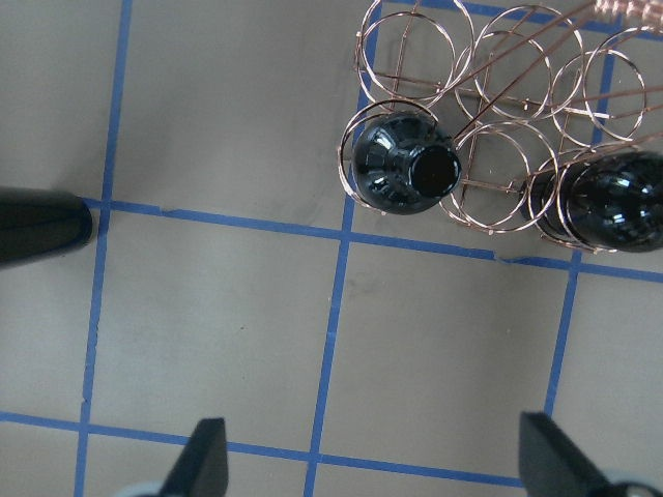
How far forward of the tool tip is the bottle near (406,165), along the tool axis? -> 3.5 inches.
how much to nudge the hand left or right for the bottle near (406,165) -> Right by 0.9 inches.
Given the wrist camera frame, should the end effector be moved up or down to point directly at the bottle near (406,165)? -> Up.
